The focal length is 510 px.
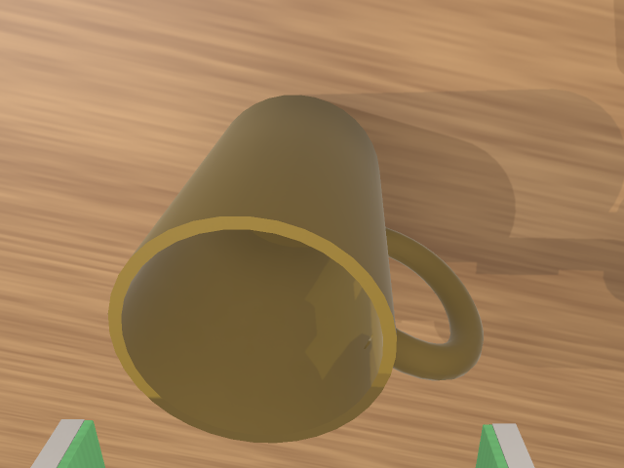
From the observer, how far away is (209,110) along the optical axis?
194 mm

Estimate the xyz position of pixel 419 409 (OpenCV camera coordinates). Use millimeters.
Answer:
(55, 90, 260)

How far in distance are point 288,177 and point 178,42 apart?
93 mm

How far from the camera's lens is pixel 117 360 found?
26.0cm

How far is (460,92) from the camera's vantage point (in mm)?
183

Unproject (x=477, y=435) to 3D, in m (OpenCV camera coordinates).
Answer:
(0.087, 0.106, 0.266)

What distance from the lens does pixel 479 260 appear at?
216 mm

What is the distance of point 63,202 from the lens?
218 millimetres

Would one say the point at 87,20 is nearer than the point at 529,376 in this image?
Yes

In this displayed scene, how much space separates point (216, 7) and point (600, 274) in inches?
7.33

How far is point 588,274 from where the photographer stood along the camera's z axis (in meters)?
0.215

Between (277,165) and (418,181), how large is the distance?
9.1cm

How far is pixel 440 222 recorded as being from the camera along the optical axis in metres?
0.209

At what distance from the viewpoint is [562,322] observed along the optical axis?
0.228 meters

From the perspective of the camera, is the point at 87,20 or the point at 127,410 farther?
the point at 127,410

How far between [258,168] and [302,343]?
0.206ft
